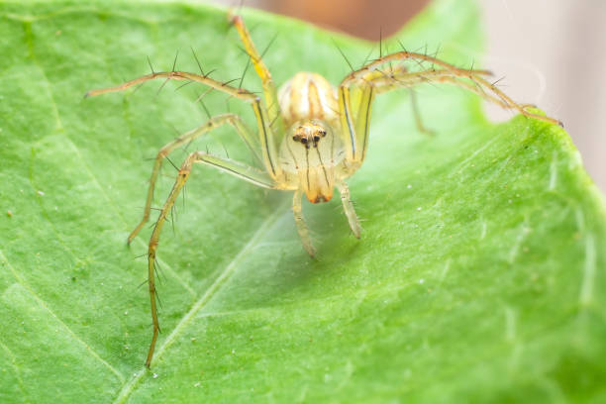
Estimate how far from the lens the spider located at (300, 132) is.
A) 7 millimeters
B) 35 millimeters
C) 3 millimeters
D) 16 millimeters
B
